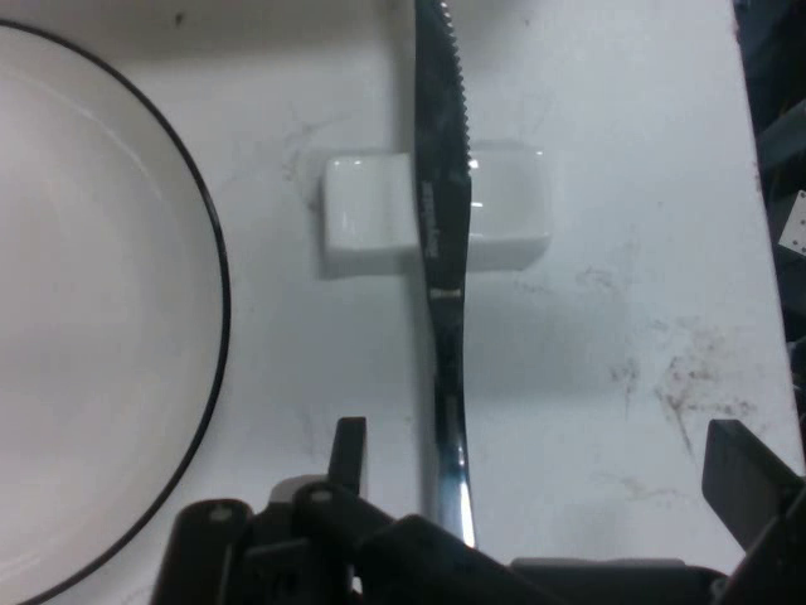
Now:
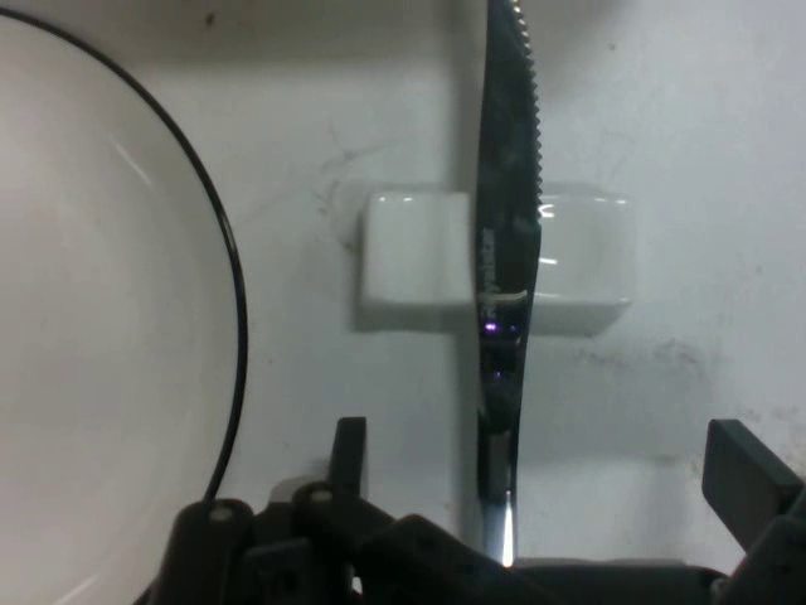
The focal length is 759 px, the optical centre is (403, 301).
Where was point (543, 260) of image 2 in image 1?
[473, 204]
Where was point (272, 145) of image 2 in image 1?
[240, 124]
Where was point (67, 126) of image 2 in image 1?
[63, 117]
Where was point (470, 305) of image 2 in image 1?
[417, 250]
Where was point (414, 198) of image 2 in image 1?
[363, 161]
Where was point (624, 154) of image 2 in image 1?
[542, 114]
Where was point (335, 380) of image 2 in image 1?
[308, 320]
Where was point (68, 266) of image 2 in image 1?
[72, 238]
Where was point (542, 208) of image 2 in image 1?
[471, 162]
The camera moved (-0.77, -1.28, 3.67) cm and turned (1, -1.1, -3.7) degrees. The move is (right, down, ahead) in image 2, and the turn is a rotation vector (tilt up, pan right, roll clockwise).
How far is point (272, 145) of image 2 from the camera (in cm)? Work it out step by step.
Match in image 1: (240, 124)
Lens distortion: small
Corrected for the turn = (240, 124) rotated by (-1, 1.1, 3.7) degrees = (267, 129)
Parallax in y = 129 − 145 = -16 px
Pixels from centre = 129 − 301 = -172 px
Depth = (focal length × move down − pixels from centre × move ahead) / parallax = (759 × (-1.28) − (-172) × 3.67) / (-16) = (-971.52 − (-631.24)) / (-16) = -340.28 / (-16) = 21.3 cm
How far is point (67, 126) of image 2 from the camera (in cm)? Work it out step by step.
Match in image 1: (63, 117)
Lens distortion: small
Corrected for the turn = (63, 117) rotated by (-1, 1.1, 3.7) degrees = (94, 112)
Parallax in x = 94 − 67 = 27 px
Pixels from centre = 94 − 403 = -309 px
Depth = (focal length × move right − pixels from centre × move ahead) / parallax = (759 × (-0.77) − (-309) × 3.67) / 27 = (-584.43 − (-1134.03)) / 27 = 549.6 / 27 = 20.4 cm
